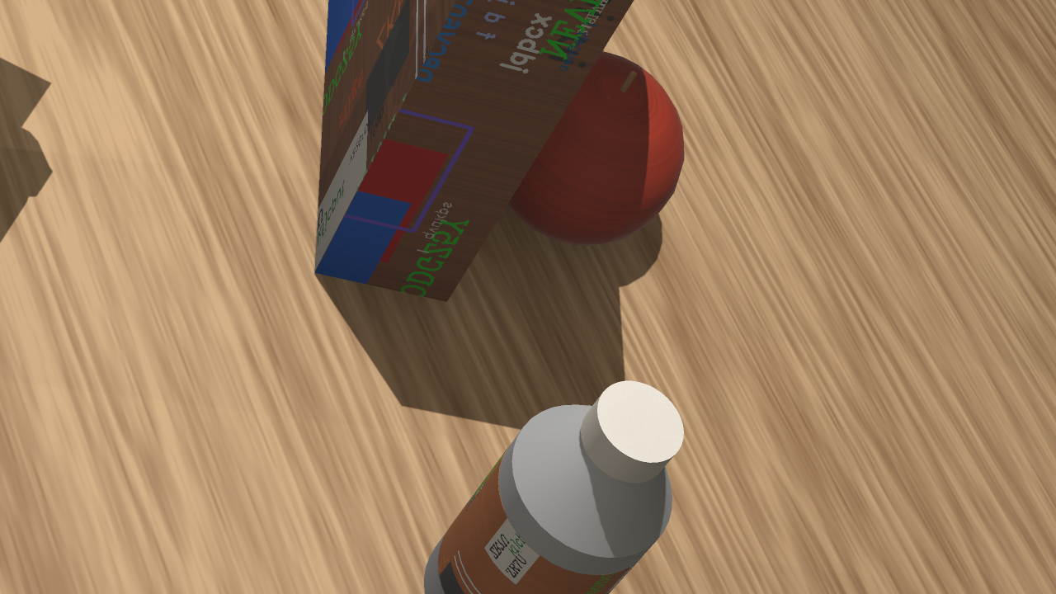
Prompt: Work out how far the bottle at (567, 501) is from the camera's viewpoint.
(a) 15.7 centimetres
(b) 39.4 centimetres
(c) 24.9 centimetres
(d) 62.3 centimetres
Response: (d)

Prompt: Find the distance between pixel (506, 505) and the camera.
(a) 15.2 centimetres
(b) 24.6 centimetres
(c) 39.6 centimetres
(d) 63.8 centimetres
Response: (d)

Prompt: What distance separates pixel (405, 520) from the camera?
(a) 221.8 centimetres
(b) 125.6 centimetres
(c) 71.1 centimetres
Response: (c)

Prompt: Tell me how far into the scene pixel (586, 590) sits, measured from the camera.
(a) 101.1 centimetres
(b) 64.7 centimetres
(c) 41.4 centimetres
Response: (b)

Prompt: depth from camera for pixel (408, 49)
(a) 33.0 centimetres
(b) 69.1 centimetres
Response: (b)

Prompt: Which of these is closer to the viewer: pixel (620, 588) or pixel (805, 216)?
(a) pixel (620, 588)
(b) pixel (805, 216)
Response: (a)

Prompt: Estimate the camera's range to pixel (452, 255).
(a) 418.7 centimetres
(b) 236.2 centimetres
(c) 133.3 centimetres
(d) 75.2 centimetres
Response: (d)

